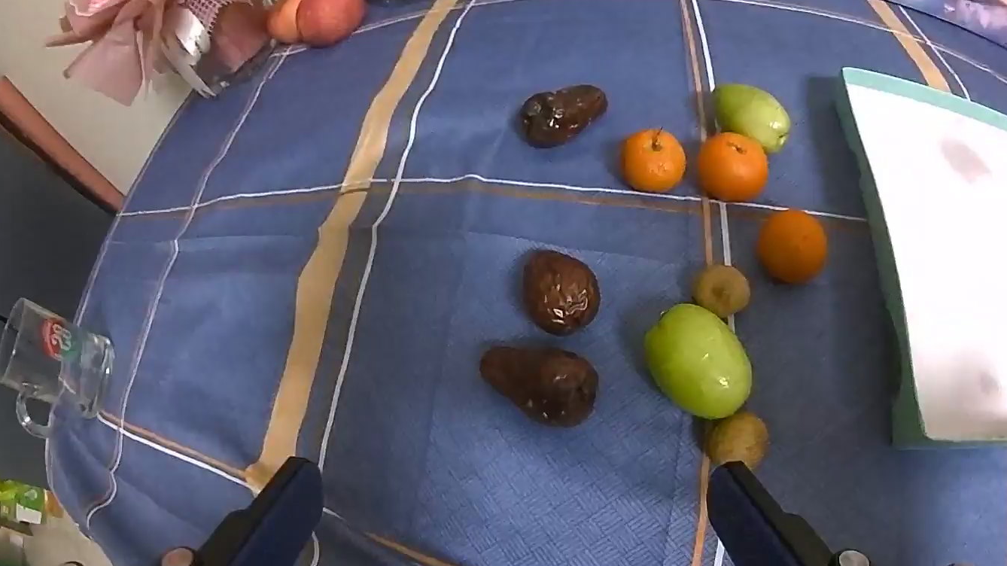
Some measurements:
distance from the dark pear-shaped fruit near [551, 384] to the green fruit near [698, 364]? No need to be exact.
Answer: About 6 centimetres, straight-line.
